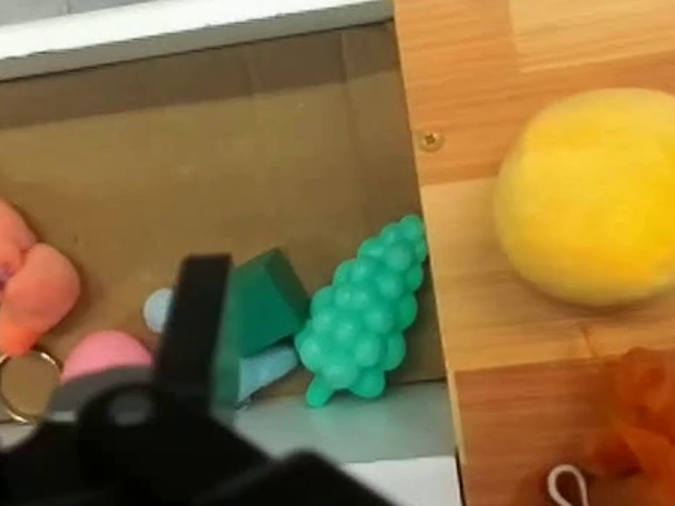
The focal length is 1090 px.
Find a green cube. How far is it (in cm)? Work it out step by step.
Location: (263, 314)
Edges: (237, 265), (278, 342)
Size in the image = sqrt((278 - 237)**2 + (342 - 265)**2) = 87 px
Real size ~ 3.5 cm
Distance from the camera = focal length * real size / size in the image = 1090 * 3.5 / 87 = 43.9 cm
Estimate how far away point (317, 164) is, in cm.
45.3
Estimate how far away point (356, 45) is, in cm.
43.7
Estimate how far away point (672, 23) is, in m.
0.334
